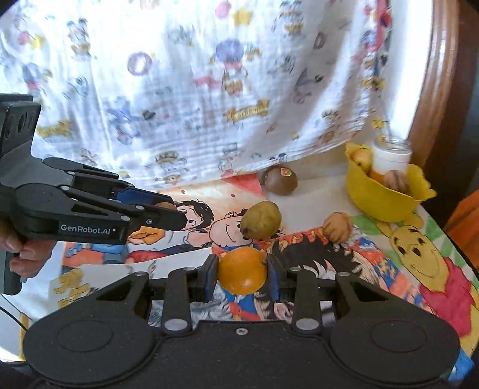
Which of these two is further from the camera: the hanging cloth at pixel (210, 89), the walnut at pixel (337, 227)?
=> walnut
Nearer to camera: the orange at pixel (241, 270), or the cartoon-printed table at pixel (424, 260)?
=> orange
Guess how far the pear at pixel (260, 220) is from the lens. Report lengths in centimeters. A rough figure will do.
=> 32
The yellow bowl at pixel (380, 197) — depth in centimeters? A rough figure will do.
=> 35
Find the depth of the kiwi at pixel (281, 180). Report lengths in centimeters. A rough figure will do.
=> 42
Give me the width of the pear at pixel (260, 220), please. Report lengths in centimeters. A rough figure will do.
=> 7
